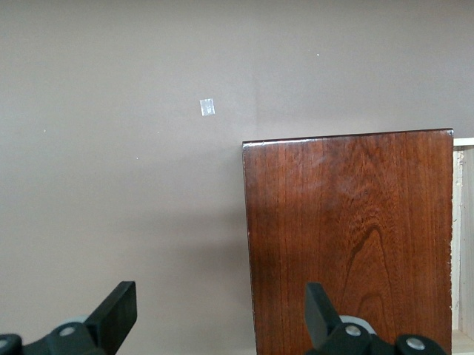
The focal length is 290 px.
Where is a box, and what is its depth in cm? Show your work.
Pixel: (347, 237)
Edges: (249, 243), (450, 241)
Apparent size = √((450 − 249)² + (243 − 241)²) = 201 px
Real size ≈ 25.1 cm
Depth = focal length × real size / apparent size = 290 × 25.1 / 201 = 36.2 cm
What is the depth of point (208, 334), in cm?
58.7
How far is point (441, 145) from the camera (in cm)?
34.3
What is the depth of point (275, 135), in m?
0.547
